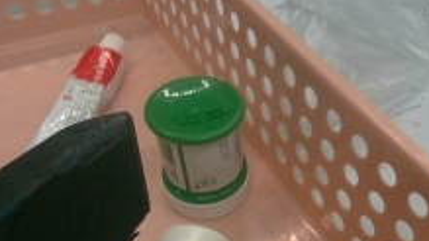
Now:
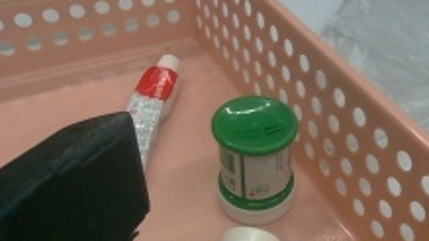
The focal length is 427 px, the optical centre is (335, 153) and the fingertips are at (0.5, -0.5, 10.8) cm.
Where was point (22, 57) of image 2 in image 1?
out of view
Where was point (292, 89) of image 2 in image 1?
[243, 68]
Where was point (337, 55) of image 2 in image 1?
[290, 30]
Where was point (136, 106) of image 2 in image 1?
[71, 91]
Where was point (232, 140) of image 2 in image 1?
[167, 127]
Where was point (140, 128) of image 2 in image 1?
[75, 116]
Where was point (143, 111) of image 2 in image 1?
[79, 97]
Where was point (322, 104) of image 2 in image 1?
[273, 85]
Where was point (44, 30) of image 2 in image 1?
out of view
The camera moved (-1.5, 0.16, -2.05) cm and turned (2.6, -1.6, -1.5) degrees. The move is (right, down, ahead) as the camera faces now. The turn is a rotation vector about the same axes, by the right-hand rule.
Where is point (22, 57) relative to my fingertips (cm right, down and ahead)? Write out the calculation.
Match in image 1: out of view, so can't triangulate
Depth ≈ 27.0 cm
Right of the camera ≈ -20.1 cm
Down from the camera ≈ -6.1 cm
Offset = (right, down, depth) - fingertips = (-20.1, -6.1, 27.0) - (0.5, -0.5, 10.8) = (-20.6, -5.6, 16.2) cm
Would closing now pinch that exact spot? no
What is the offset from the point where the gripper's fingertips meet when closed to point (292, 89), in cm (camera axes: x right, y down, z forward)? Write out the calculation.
Match in image 1: (243, 68)
Lens distortion: small
With the camera's turn undone = (243, 68) rotated by (-2.6, 1.6, 1.5) degrees = (258, 86)
Disparity in x = 258 - 292 = -34 px
Pixels from centre = 258 - 335 = -77 px
Depth = (focal length × move right - pixels from centre × move ahead) / disparity = (427 × (-1.5) - (-77) × (-2.05)) / (-34) = (-640.5 - 157.85) / (-34) = -798.35 / (-34) = 23.5 cm
Right of the camera = (x - centre x) × depth / focal length = (292 - 335) × 23.5 / 427 = -2.4 cm
Down from the camera = (y - centre y) × depth / focal length = (89 - 153) × 23.5 / 427 = -3.5 cm
Offset = (right, down, depth) - fingertips = (-2.4, -3.5, 23.5) - (0.5, -0.5, 10.8) = (-2.9, -3.0, 12.7) cm
Would closing now pinch that exact spot? no
